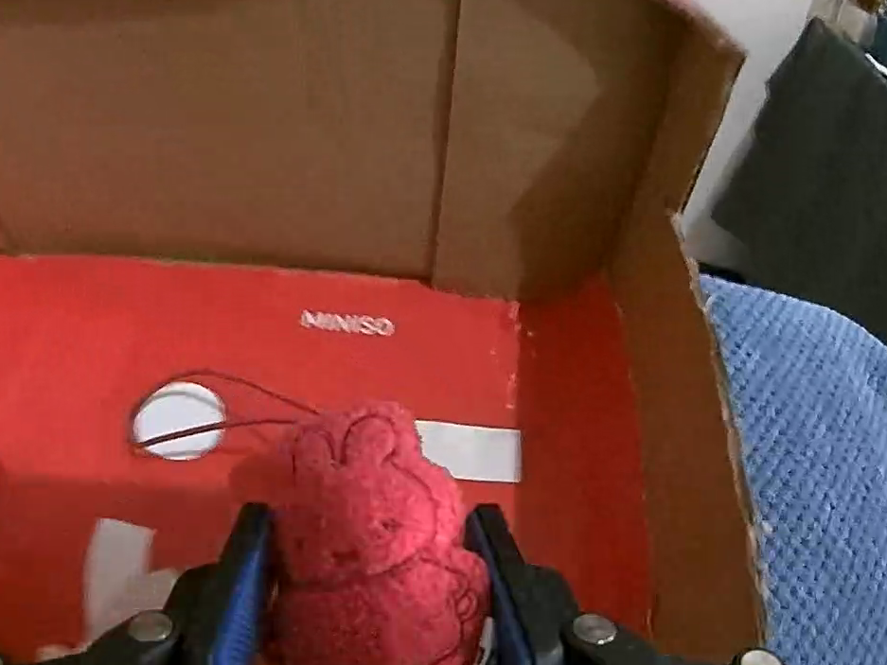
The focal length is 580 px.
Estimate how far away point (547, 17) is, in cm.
14.0
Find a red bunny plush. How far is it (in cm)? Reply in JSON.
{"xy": [380, 606], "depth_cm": 9.1}
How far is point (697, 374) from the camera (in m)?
0.131
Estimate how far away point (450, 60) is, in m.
0.158
